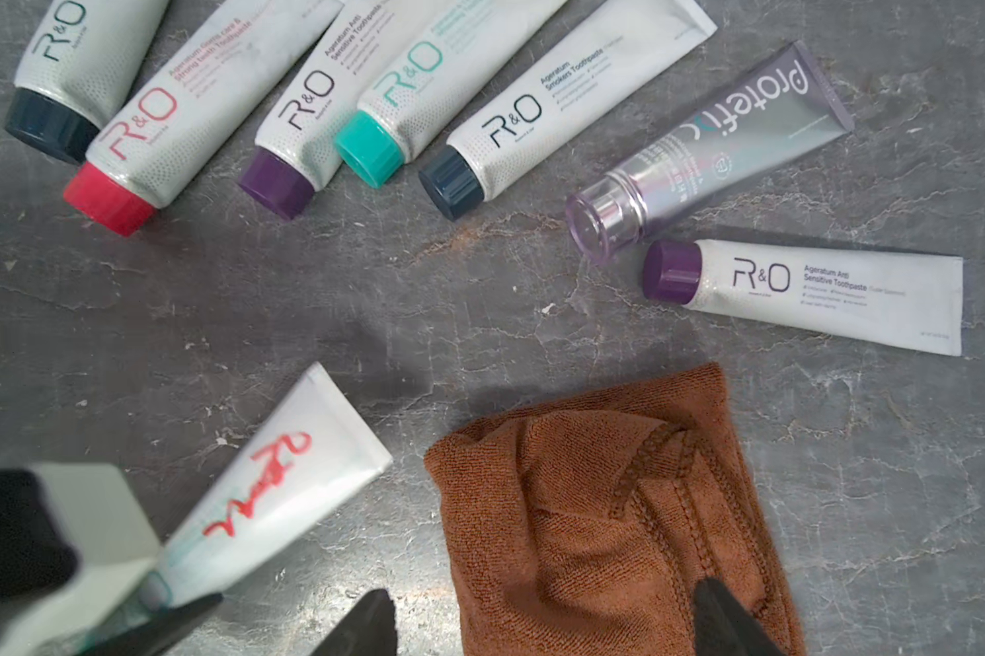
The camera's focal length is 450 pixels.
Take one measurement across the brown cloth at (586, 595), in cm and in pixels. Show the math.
Actual size ≈ 14.5 cm
Opposite edges: (461, 625), (774, 551)
Size in pixels = √((774 - 461)² + (625 - 551)²) = 322 px
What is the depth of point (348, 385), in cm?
22.7
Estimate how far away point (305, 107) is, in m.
0.206
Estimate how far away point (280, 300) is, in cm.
22.9
